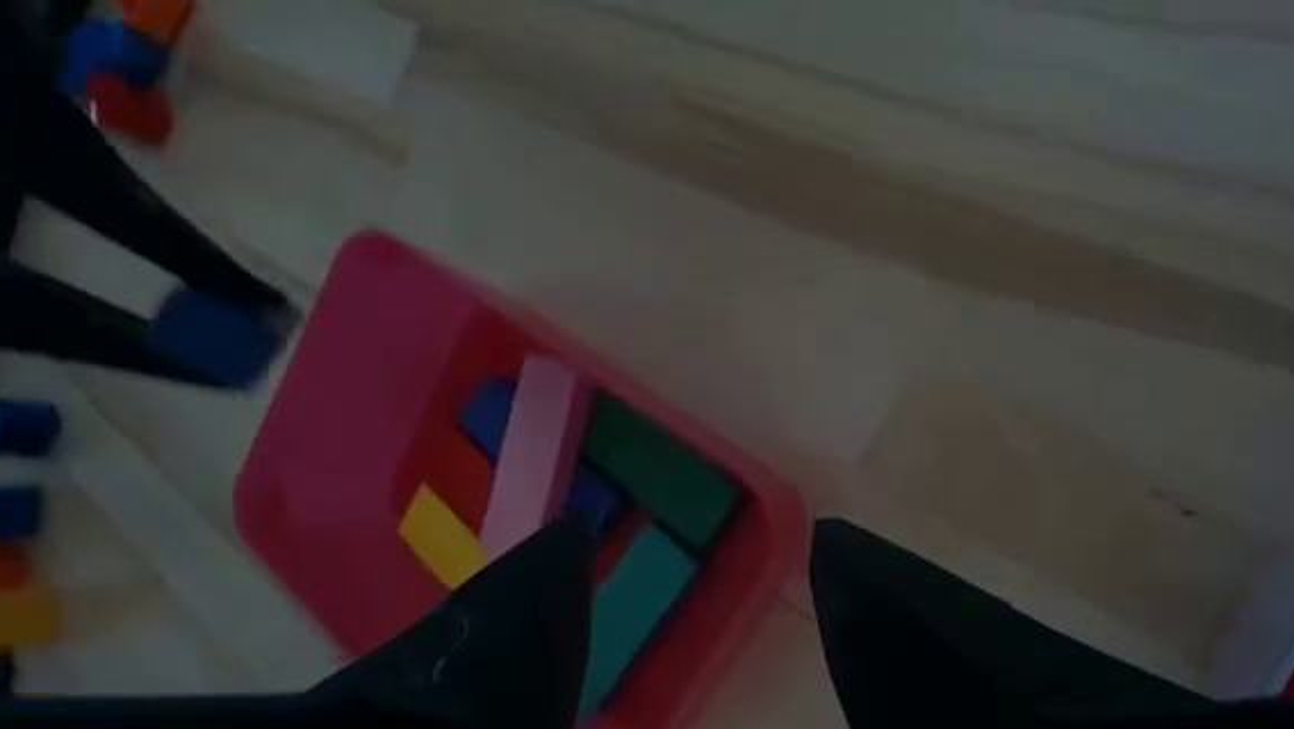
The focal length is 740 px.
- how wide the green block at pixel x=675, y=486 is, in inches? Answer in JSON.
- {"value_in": 1.0}
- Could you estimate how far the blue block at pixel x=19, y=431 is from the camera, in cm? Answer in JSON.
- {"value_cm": 44.6}
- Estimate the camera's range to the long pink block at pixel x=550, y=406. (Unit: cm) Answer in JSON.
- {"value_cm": 27.0}
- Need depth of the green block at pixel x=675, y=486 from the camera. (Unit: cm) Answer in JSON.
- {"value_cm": 25.6}
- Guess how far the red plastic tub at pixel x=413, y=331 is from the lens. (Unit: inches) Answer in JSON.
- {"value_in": 12.6}
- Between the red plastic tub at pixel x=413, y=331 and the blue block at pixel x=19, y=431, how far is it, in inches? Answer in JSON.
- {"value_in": 12.2}
